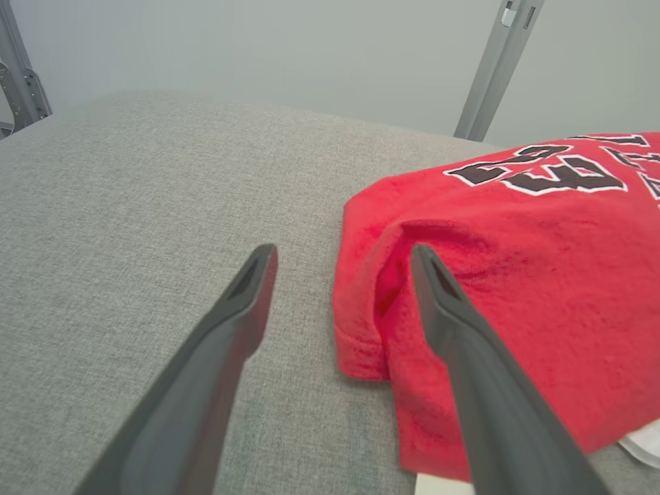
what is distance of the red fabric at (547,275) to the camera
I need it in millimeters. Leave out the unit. 156
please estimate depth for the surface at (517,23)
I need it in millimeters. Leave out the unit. 556
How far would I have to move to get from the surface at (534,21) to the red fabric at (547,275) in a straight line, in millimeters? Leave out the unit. 618
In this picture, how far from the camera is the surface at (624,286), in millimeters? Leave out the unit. 151
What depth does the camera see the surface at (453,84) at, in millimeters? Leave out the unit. 633
